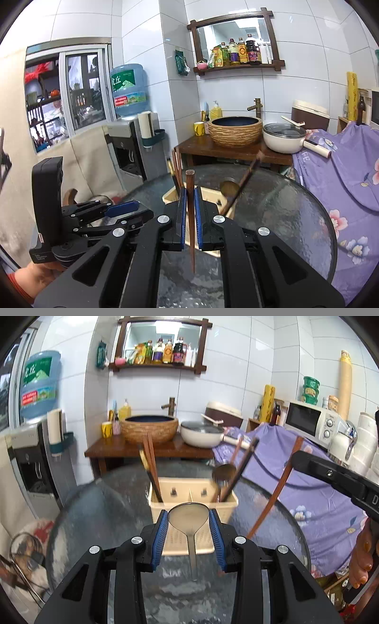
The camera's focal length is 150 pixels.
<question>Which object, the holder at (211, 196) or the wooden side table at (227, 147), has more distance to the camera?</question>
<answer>wooden side table</answer>
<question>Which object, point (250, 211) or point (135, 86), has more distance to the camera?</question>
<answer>point (135, 86)</answer>
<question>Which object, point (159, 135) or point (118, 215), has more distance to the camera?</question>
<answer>point (159, 135)</answer>
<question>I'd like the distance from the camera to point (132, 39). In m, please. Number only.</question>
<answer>0.923</answer>
